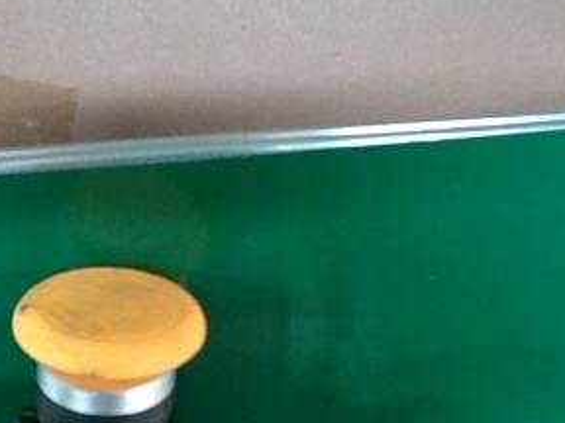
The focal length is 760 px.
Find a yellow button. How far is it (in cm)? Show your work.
Location: (106, 326)
Edge pixels: (12, 328), (205, 328)
Apparent span = 205 - 12 = 193 px
True span: about 3.9 cm
Depth = focal length * true span / apparent span = 760 * 3.9 / 193 = 15.4 cm
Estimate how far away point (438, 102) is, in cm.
23.2
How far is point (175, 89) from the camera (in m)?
0.232
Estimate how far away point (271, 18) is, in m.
0.226
